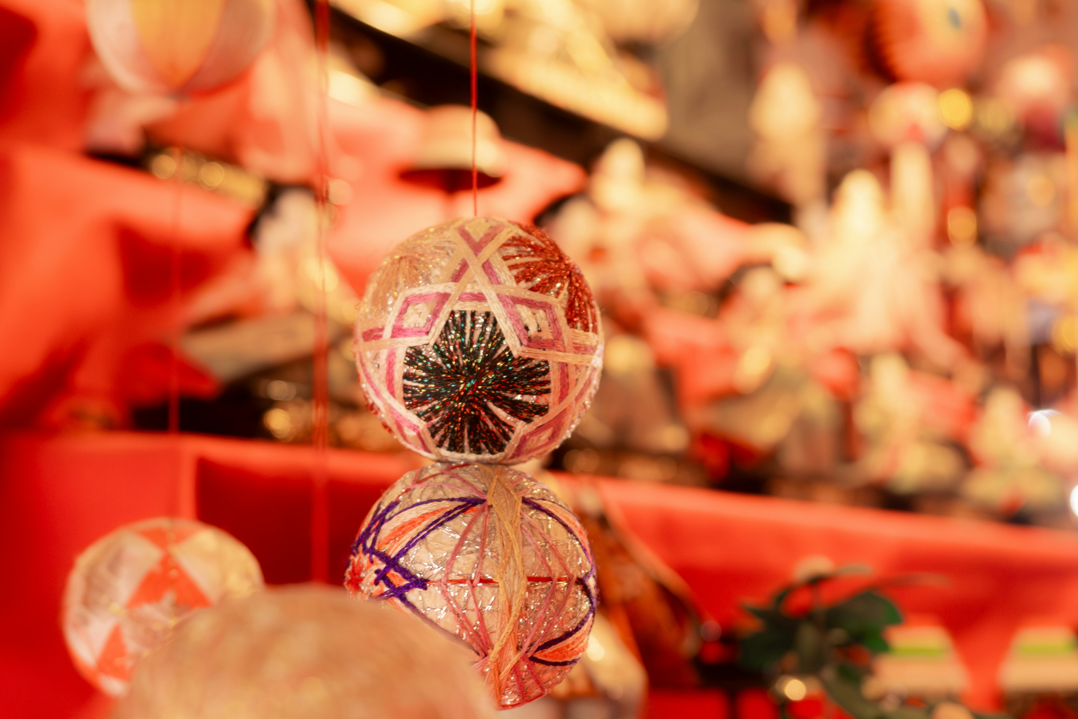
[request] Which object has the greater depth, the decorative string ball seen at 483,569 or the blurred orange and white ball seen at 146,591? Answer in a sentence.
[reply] Measured from the camera, the farther of the decorative string ball seen at 483,569 and the blurred orange and white ball seen at 146,591 is the blurred orange and white ball.
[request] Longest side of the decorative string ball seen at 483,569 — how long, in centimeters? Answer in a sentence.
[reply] Physically, the decorative string ball seen at 483,569 is about 6.7 centimeters in length.
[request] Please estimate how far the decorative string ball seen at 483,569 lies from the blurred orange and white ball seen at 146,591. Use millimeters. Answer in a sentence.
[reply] As the crow flies, the decorative string ball seen at 483,569 to the blurred orange and white ball seen at 146,591 is 135 millimeters.
